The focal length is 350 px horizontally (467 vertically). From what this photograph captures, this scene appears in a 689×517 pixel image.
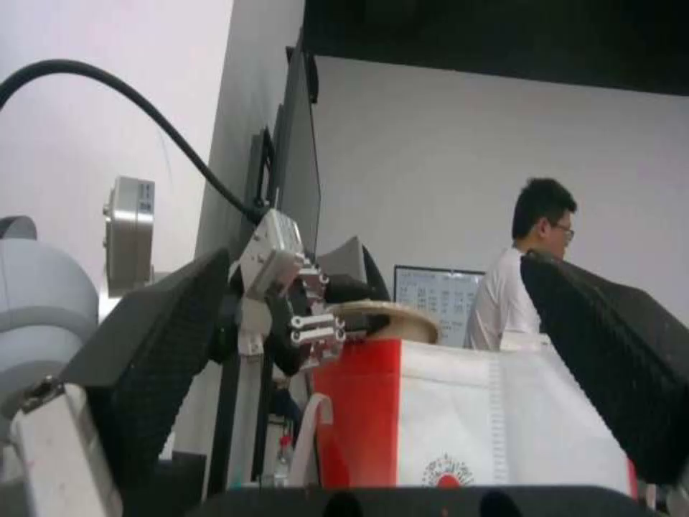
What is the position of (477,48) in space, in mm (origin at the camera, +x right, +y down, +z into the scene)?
(1343, -1610, 3540)

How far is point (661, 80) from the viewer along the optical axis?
3438 mm

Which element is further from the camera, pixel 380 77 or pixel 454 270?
pixel 380 77

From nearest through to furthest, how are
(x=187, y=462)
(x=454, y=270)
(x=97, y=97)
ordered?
(x=187, y=462), (x=97, y=97), (x=454, y=270)

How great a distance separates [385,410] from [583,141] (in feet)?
12.899

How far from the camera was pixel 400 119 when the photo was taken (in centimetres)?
343.8

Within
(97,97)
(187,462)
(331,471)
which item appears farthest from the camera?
(97,97)

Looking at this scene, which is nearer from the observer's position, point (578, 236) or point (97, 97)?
point (97, 97)

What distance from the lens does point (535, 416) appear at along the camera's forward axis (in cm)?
32.4

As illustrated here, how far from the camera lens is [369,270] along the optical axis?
6.048 ft

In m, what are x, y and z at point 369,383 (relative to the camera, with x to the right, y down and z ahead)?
(0.023, 0.093, 0.345)

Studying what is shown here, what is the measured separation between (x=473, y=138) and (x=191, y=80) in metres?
2.954

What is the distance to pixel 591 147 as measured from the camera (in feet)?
11.048

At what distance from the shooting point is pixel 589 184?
327.4 centimetres

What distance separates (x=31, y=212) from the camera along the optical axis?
0.944 meters

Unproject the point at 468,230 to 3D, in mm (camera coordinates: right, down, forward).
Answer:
(1108, -188, 3160)

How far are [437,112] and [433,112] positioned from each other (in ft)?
0.117

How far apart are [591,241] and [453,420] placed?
11.627 feet

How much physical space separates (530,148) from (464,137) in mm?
641

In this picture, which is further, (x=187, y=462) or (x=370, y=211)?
(x=370, y=211)

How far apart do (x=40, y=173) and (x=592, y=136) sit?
4.144 m

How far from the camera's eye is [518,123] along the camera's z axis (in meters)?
3.429

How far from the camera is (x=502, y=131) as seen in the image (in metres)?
3.411
